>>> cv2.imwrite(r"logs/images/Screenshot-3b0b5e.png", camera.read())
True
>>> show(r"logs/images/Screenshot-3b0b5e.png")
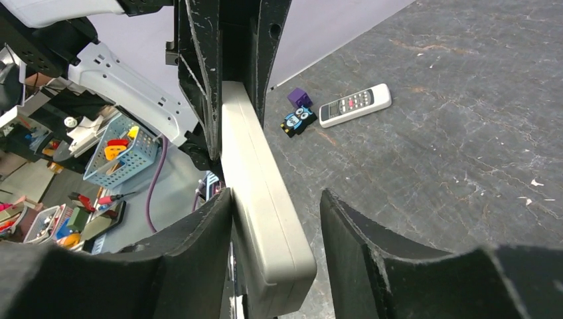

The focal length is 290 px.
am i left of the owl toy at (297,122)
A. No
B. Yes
B. Yes
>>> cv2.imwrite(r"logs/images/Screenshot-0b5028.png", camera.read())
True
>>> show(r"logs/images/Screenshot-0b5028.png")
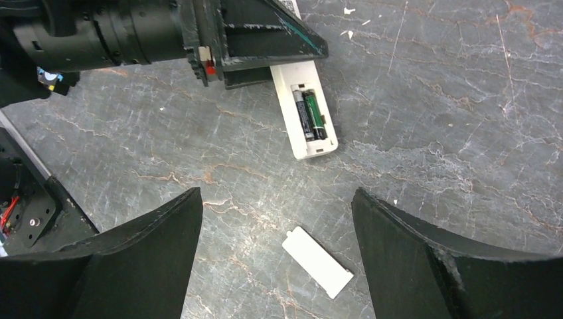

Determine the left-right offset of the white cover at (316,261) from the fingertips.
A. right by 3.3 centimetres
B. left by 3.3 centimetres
A. right by 3.3 centimetres
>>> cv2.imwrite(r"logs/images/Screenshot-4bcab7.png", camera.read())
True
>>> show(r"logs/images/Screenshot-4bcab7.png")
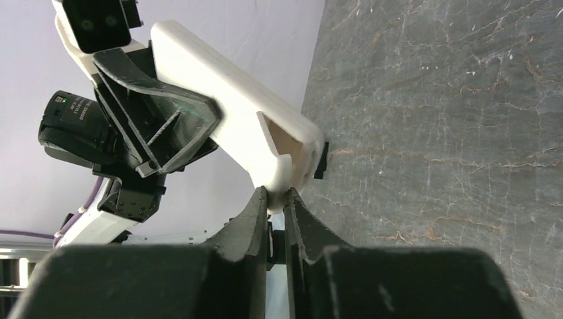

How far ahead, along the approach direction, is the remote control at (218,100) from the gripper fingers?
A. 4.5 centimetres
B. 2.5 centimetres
A. 4.5 centimetres
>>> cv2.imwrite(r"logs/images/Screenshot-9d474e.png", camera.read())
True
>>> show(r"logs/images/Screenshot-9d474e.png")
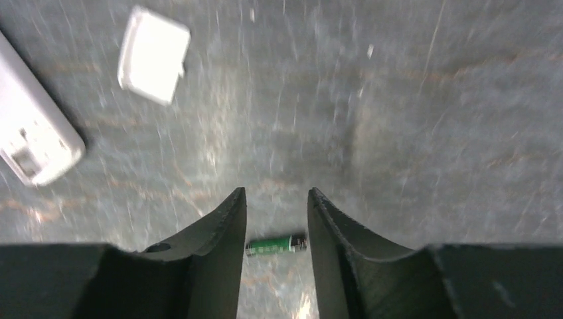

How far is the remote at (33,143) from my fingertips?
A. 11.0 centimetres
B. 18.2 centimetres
B. 18.2 centimetres
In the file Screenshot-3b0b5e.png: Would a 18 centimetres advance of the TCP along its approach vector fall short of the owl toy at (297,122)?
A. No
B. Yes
B. Yes
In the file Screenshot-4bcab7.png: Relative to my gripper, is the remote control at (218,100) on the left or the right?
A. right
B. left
B. left
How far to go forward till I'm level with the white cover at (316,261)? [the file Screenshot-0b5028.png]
0.6 centimetres.
